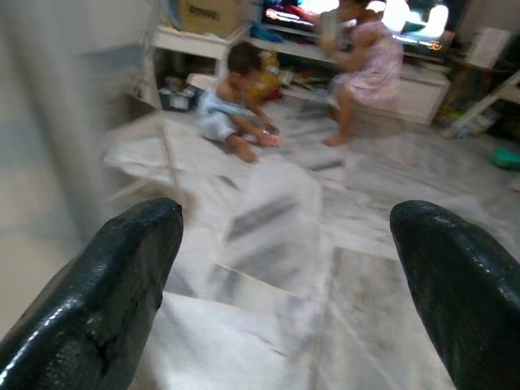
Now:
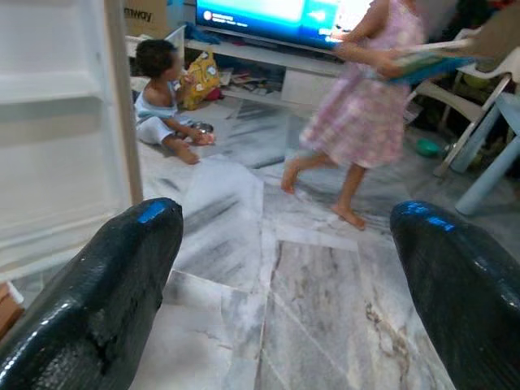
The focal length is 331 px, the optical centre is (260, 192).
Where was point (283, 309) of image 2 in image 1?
[340, 320]
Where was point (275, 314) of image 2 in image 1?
[331, 324]
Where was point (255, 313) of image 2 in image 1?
[310, 321]
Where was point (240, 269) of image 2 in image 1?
[295, 274]
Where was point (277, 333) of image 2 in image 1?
[333, 345]
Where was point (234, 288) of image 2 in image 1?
[289, 293]
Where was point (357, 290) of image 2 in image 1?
hidden
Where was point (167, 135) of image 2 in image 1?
[232, 133]
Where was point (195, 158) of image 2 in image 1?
[253, 157]
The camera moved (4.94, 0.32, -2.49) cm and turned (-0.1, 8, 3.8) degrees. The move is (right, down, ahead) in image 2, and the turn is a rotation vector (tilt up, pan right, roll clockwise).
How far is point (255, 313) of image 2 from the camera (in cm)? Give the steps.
In image 1: (310, 321)
Lens distortion: small
Corrected for the turn = (310, 321) rotated by (0.1, -8, -3.8) degrees = (272, 317)
Shift in x = 272 - 255 = 17 px
Pixels from centre = 272 - 260 = 12 px
Depth = (focal length · move right - pixels from centre · move ahead) / shift = (331 · 4.94 - 12 · (-2.49)) / 17 = (1635.14 - (-29.88)) / 17 = 1665.02 / 17 = 97.9 cm
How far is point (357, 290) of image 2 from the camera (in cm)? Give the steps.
In image 1: hidden, so can't triangulate
Estimated depth ≈ 110.9 cm
